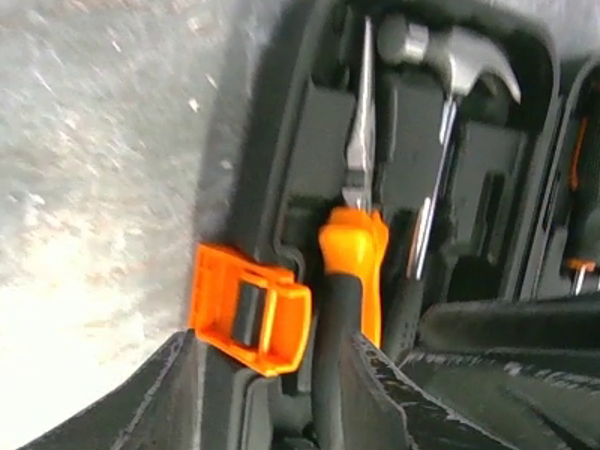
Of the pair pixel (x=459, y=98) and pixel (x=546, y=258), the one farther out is pixel (x=546, y=258).
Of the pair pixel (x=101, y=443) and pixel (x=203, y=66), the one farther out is pixel (x=203, y=66).
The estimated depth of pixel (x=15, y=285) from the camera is two hundred thirteen millimetres.
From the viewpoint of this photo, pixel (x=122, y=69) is two hundred nineteen millimetres away.
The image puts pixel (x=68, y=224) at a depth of two hundred nineteen millimetres.
